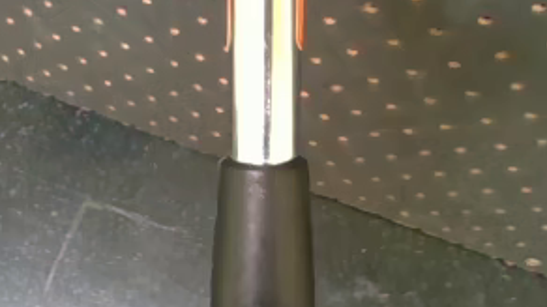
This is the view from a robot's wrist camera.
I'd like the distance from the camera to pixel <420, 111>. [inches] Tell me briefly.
The depth is 10.5 inches.
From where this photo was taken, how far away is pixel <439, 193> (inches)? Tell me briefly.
12.5 inches, roughly.
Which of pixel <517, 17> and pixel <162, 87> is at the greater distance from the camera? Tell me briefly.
My answer is pixel <162, 87>.
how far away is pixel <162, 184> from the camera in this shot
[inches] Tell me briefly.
Maybe 14.2 inches.
